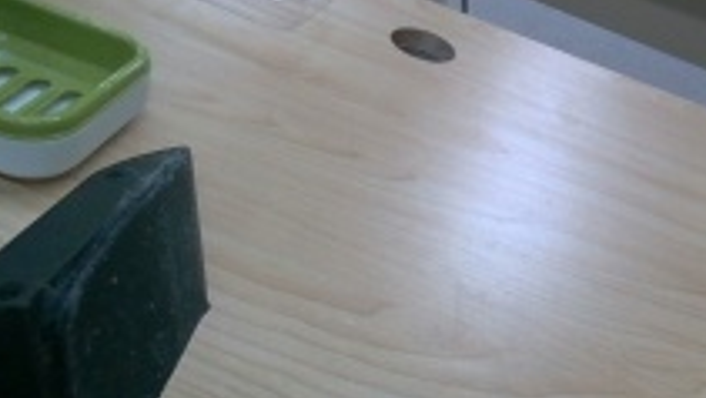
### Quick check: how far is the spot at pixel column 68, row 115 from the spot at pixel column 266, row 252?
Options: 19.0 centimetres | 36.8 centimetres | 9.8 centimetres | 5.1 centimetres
9.8 centimetres

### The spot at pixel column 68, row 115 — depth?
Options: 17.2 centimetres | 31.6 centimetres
31.6 centimetres

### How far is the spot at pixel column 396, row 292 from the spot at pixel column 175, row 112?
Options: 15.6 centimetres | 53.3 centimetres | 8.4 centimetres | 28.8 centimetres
15.6 centimetres

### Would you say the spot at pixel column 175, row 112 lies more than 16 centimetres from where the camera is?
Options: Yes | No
Yes

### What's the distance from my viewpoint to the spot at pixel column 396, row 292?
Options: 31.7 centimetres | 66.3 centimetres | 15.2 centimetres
31.7 centimetres

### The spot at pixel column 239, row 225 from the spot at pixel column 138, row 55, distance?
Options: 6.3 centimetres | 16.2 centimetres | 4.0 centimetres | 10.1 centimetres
10.1 centimetres

